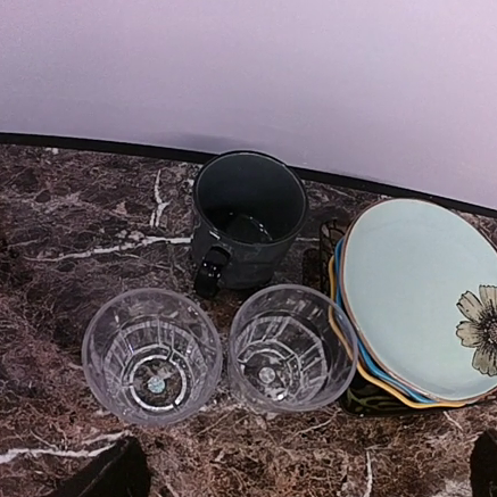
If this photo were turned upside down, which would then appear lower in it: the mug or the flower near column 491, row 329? the mug
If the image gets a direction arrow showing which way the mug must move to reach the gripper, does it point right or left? right
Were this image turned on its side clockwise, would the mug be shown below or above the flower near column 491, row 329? above
